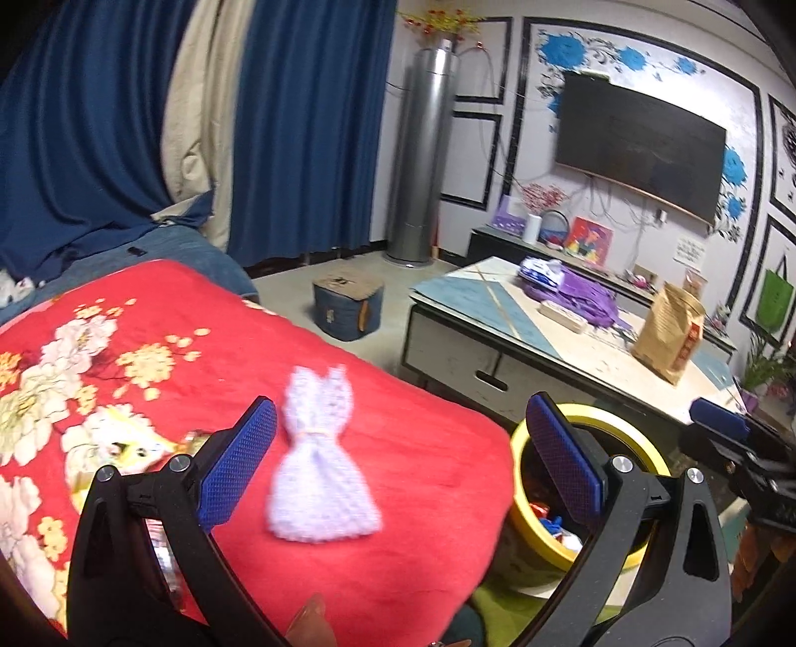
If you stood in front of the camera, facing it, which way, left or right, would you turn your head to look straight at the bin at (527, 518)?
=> left
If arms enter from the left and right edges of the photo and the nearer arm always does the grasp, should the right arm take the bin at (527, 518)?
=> yes
